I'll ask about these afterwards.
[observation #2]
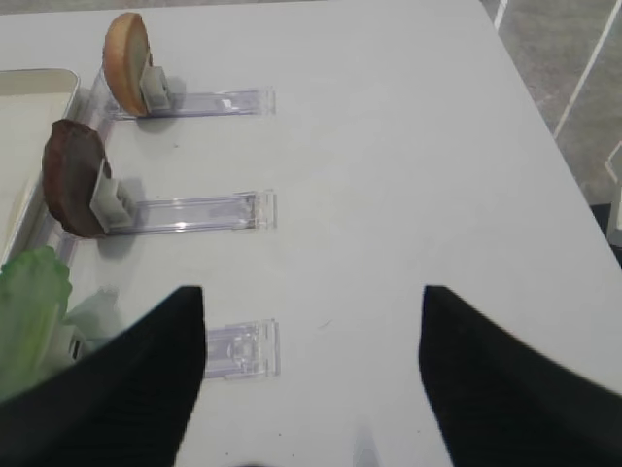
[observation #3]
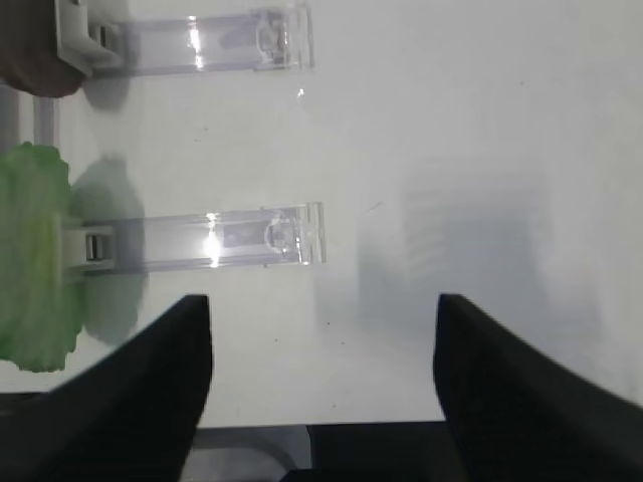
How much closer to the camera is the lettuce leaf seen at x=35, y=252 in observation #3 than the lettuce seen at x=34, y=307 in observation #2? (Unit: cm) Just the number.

3.9

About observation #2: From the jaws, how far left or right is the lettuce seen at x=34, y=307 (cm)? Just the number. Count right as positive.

-16.6

